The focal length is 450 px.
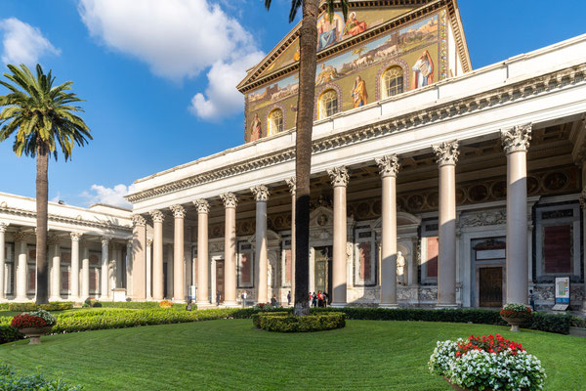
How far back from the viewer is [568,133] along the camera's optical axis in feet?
78.5

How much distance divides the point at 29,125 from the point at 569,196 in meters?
36.8

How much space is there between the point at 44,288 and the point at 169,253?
18.3 meters

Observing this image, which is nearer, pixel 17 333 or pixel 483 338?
pixel 483 338

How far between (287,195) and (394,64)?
47.3 feet

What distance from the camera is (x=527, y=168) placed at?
26562mm

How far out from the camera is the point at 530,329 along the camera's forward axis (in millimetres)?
17547

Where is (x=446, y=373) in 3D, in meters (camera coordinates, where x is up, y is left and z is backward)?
(-2.59, -2.23, -6.55)

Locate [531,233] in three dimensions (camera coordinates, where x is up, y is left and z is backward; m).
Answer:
(-2.21, -14.06, -26.56)

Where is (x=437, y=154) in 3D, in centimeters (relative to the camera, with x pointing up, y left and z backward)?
(208, -740, -2316)

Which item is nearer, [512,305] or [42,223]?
[512,305]

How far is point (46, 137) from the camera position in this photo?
112 ft

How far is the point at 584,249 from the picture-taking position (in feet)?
79.4

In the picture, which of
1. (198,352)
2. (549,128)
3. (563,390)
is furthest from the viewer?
(549,128)

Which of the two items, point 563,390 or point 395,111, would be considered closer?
point 563,390

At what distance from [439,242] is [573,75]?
933cm

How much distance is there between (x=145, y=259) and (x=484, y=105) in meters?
32.0

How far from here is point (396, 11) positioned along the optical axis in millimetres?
31406

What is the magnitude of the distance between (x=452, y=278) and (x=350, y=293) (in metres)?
13.0

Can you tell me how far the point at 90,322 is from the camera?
21203 millimetres

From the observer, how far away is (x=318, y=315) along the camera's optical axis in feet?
58.7

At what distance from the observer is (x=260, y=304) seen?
27.8m

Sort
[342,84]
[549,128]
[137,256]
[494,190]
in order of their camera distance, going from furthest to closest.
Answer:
[137,256]
[342,84]
[494,190]
[549,128]
